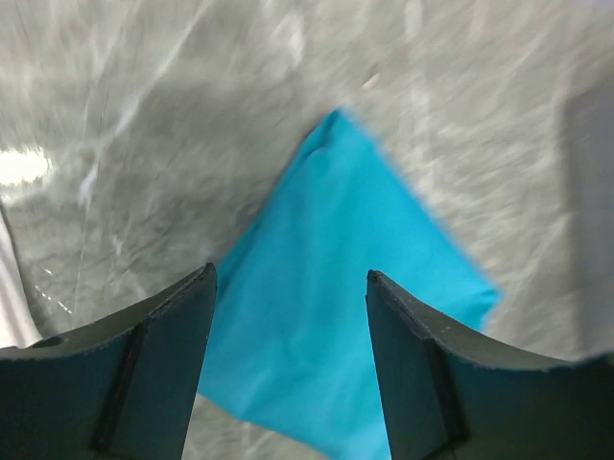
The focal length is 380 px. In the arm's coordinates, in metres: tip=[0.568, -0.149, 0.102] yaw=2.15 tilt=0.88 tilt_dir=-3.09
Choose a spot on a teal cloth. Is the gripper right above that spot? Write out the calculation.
Teal cloth: at (289, 366)
Where the gripper would land: (220, 242)
Error right in the image: about 0.040 m
Error up in the image: about -0.083 m
Image right, in the arm's axes = (cos(yaw), sin(yaw)) = (cos(2.15), sin(2.15)) = (-0.547, 0.837)
Image up, in the arm's axes = (-sin(yaw), cos(yaw)) = (-0.837, -0.547)
Move = error right * image right + error up * image up = 0.040 * (-0.547, 0.837) + (-0.083) * (-0.837, -0.547) = (0.048, 0.079) m
New position = tip + move = (0.568, -0.149) + (0.048, 0.079) = (0.616, -0.070) m
Length of the move = sqrt(0.048^2 + 0.079^2) = 0.092 m
Lined up (within 0.02 m)? 0.092 >= 0.02, so no
